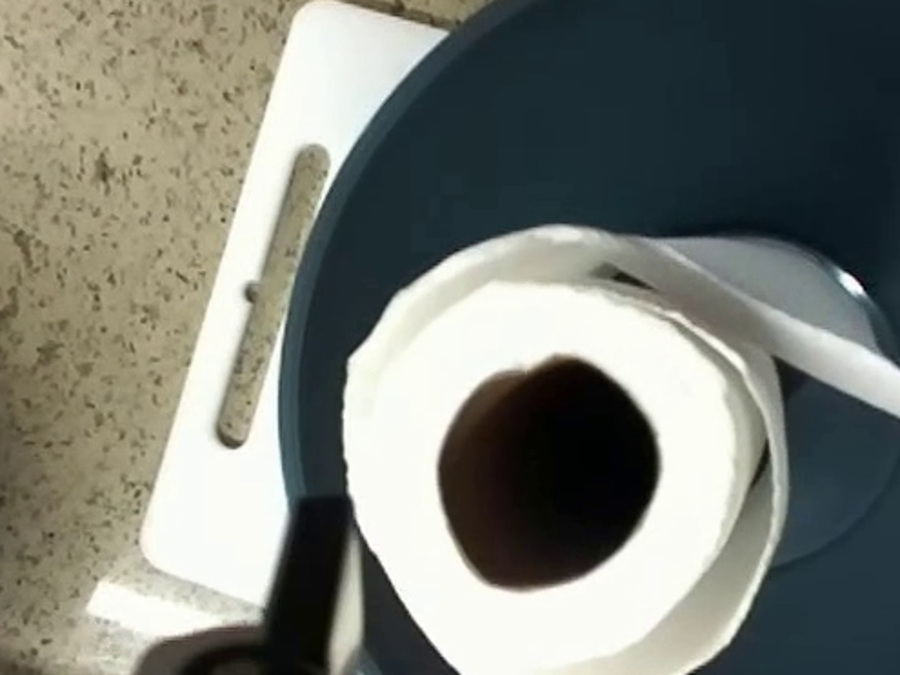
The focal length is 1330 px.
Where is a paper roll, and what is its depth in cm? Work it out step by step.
Pixel: (562, 410)
Endpoints: (546, 227), (760, 580)
Apparent span = √((760 − 546)² + (580 − 227)²) = 413 px
Real span ≈ 7.7 cm
Distance from the camera = focal length × real span ÷ apparent span = 1330 × 7.7 ÷ 413 = 24.8 cm
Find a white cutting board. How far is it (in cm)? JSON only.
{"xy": [351, 46], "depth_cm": 54.4}
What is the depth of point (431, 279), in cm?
25.3
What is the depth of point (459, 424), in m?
0.250
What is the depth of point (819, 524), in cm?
52.0
